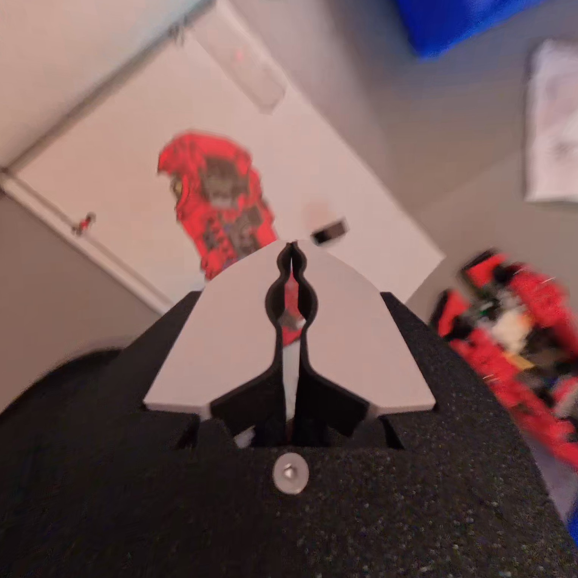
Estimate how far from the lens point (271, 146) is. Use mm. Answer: Around 149 millimeters.
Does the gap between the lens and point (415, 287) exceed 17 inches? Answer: no
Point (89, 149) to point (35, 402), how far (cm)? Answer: roughly 10.7 centimeters
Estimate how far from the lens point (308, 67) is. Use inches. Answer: Somewhere near 5.8 inches.
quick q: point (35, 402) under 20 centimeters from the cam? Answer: yes
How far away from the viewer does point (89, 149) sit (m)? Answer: I'd say 0.131 meters.
